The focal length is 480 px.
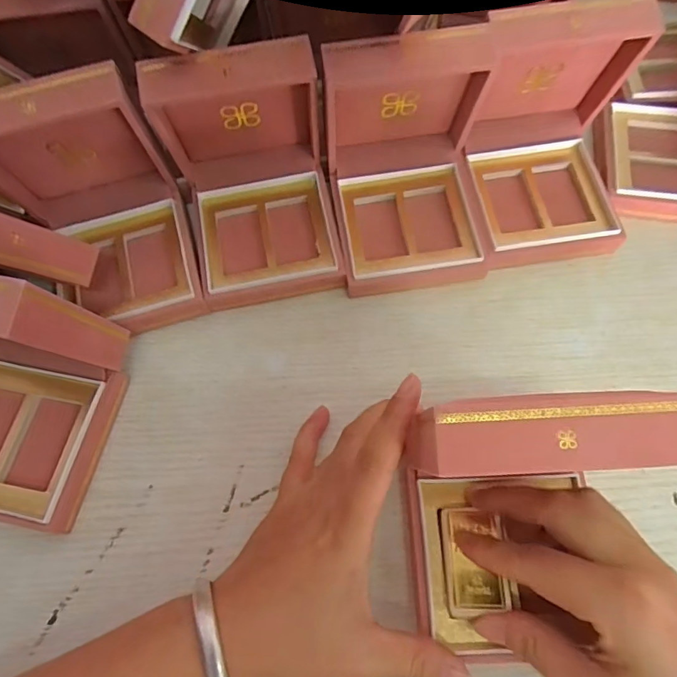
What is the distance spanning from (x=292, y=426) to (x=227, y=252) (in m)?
0.123

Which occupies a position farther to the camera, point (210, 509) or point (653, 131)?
point (653, 131)

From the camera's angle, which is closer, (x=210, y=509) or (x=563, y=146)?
(x=210, y=509)

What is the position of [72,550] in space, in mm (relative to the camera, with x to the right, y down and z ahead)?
(-139, 111, 250)

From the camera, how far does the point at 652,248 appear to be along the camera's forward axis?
319 millimetres

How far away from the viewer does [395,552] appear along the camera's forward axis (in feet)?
0.808

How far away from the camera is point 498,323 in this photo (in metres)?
0.300

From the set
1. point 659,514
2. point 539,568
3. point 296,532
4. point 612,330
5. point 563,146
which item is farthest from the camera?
point 563,146

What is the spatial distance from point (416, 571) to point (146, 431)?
0.549ft

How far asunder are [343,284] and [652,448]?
18.7 cm

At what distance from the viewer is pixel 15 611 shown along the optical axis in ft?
0.797

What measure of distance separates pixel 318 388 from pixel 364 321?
0.174 feet

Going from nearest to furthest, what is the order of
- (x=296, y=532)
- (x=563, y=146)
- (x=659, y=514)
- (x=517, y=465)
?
(x=517, y=465) → (x=296, y=532) → (x=659, y=514) → (x=563, y=146)

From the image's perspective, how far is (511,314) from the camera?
30.2 centimetres

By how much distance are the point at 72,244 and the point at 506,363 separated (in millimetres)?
261

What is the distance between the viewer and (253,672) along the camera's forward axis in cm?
18.5

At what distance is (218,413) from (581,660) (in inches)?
8.19

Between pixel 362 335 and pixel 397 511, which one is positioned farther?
pixel 362 335

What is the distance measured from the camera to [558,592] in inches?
7.16

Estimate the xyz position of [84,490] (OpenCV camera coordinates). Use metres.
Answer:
(-0.139, 0.084, 0.262)

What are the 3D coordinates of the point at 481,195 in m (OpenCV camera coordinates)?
(0.095, -0.094, 0.317)

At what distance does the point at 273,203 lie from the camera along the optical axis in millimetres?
325

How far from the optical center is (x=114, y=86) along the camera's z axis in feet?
0.786
